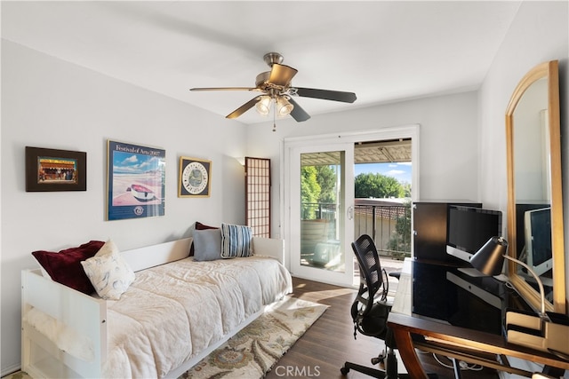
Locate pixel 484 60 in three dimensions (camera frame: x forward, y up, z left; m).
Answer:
(2.24, 1.14, -1.78)

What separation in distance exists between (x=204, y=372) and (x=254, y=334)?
0.60 meters

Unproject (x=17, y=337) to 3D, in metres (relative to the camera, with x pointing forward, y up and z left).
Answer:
(1.97, -1.16, 2.09)

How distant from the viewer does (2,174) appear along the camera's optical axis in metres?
1.89

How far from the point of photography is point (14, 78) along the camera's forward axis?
6.40 ft

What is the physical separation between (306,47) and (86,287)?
2.59 metres

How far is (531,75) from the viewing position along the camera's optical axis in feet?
4.23

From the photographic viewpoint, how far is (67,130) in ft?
7.39

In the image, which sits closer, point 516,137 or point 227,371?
point 516,137

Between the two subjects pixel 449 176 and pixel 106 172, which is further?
pixel 449 176

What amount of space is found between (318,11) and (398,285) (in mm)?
2019

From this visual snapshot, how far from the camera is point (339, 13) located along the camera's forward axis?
1628mm

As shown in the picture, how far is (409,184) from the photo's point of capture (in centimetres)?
533

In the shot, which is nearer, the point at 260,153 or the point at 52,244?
the point at 52,244

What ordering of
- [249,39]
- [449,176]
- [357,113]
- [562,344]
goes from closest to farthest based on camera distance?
[562,344] → [249,39] → [449,176] → [357,113]

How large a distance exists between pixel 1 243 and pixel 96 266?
668 millimetres

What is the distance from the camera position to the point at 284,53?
6.89ft

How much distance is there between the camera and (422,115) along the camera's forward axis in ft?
10.5

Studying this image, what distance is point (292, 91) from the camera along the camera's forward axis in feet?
6.70

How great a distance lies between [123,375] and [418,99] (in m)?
3.84

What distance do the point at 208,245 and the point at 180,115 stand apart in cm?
172

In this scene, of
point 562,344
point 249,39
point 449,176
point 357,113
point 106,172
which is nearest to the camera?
point 562,344

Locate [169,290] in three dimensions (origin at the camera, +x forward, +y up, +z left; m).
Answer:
(2.13, -0.86, 0.97)
